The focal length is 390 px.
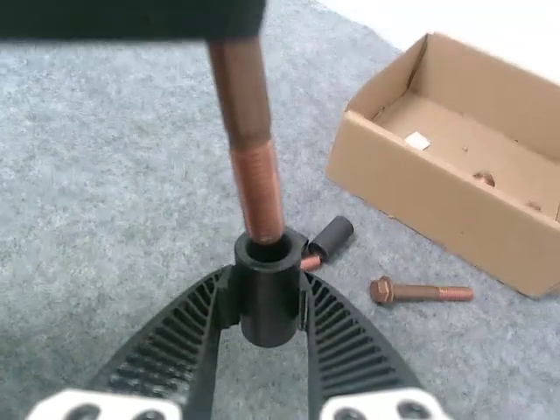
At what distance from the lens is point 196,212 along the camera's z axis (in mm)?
297

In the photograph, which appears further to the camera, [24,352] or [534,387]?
[534,387]

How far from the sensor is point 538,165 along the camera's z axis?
1.285ft

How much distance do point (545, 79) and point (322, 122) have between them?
209 millimetres

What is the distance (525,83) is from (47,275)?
16.89 inches

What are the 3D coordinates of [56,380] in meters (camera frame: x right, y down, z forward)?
(-0.126, 0.092, 0.215)

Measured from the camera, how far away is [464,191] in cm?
26.7

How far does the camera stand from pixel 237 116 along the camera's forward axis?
0.286ft

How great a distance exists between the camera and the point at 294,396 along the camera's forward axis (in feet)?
0.750

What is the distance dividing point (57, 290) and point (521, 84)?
0.425m

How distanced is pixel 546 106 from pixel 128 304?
15.78 inches

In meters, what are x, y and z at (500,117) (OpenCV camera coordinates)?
(0.218, -0.095, 0.405)

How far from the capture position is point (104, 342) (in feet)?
0.757

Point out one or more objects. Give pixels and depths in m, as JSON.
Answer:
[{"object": "black sleeve", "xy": [269, 303], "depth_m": 0.117}]

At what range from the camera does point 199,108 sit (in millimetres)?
369

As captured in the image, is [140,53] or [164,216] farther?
[140,53]

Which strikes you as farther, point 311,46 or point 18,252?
point 311,46

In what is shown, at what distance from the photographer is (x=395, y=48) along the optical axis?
500 millimetres
